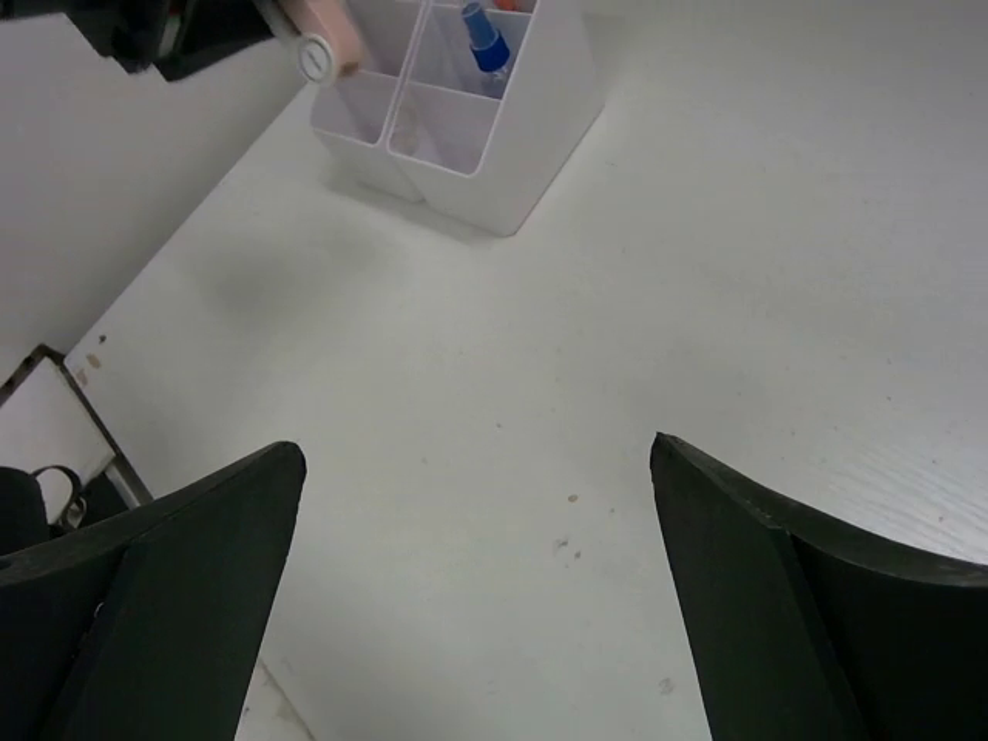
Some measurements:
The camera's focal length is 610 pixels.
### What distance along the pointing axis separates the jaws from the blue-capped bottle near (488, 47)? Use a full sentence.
Only counting the approach direction, the blue-capped bottle near (488, 47) is forward of the fingertip plane by 13.0in.

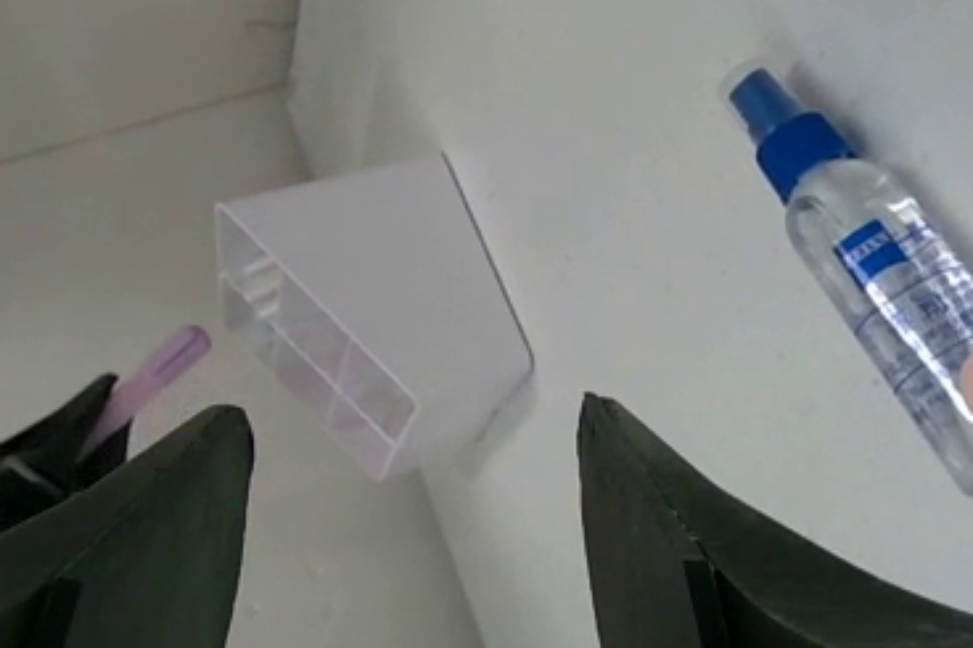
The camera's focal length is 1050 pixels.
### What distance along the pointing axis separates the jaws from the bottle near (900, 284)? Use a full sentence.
Only counting the approach direction, the bottle near (900, 284) is forward of the fingertip plane by 3.2in.

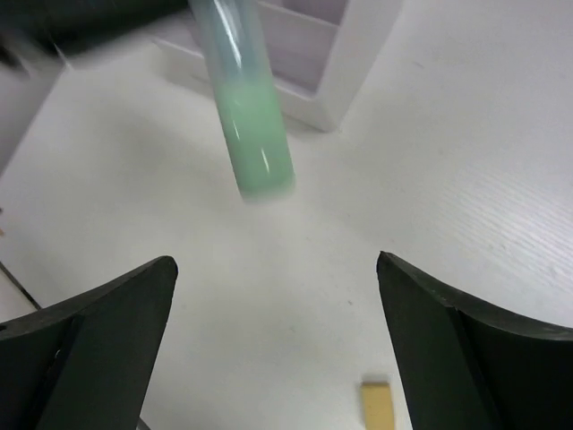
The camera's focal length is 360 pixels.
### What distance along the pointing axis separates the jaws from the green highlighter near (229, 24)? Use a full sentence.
Only counting the approach direction, the green highlighter near (229, 24) is forward of the fingertip plane by 2.0in.

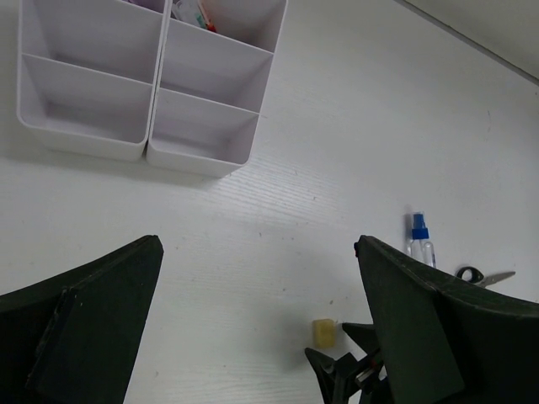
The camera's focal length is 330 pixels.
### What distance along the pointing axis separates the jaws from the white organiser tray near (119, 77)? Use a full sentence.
Only counting the approach direction, the white organiser tray near (119, 77) is forward of the fingertip plane by 6.4in.

